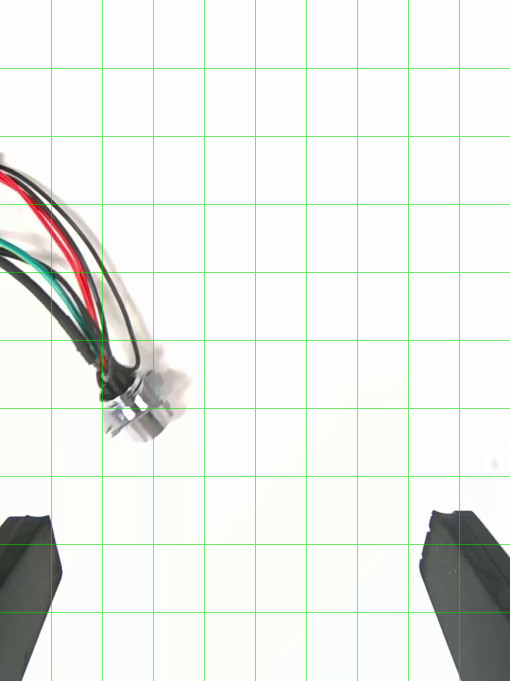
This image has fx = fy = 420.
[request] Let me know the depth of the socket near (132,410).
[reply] That's 7.4 in.
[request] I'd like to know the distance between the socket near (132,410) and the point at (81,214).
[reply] Approximately 3.8 in.
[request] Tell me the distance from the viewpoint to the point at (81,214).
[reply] Maybe 7.8 in.
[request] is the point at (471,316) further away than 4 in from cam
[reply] Yes.
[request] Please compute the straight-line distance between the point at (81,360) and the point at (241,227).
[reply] My estimate is 4.1 in.
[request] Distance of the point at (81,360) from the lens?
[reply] I'd estimate 8.3 in.
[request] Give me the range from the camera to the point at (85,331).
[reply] It's about 7.4 in away.
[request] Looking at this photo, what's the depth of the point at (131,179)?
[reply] The point at (131,179) sits about 7.8 in away.
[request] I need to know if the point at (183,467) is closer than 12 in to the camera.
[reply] Yes.
